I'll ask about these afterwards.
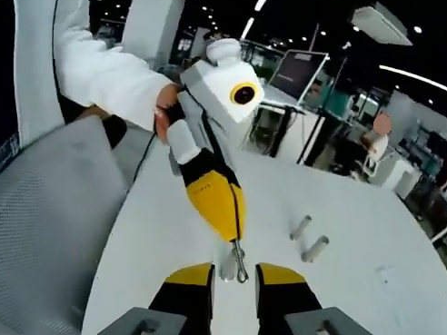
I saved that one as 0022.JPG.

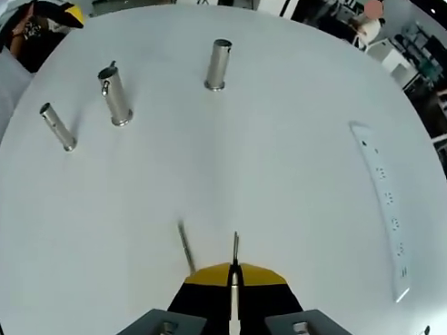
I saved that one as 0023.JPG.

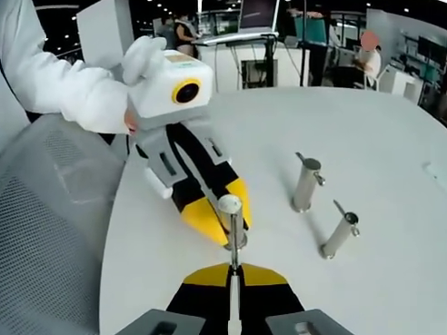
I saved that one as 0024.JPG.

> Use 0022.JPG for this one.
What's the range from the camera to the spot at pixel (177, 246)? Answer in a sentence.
Along the camera's viewing axis, the spot at pixel (177, 246) is 286 millimetres out.
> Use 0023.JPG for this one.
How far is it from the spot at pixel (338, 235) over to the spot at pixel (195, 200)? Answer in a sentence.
The straight-line distance between the spot at pixel (338, 235) and the spot at pixel (195, 200) is 157 millimetres.
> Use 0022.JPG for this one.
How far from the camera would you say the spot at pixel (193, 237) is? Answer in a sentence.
Along the camera's viewing axis, the spot at pixel (193, 237) is 309 millimetres out.
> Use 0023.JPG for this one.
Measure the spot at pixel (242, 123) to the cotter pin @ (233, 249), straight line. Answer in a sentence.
The 3D distance between the spot at pixel (242, 123) and the cotter pin @ (233, 249) comes to 134 millimetres.
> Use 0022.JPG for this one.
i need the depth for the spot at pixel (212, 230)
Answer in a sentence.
The spot at pixel (212, 230) has a depth from the camera of 332 millimetres.
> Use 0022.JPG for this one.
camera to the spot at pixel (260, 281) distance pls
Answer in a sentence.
From the lens, the spot at pixel (260, 281) is about 83 millimetres away.
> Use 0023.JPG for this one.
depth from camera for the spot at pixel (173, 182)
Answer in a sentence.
The spot at pixel (173, 182) sits 169 millimetres from the camera.
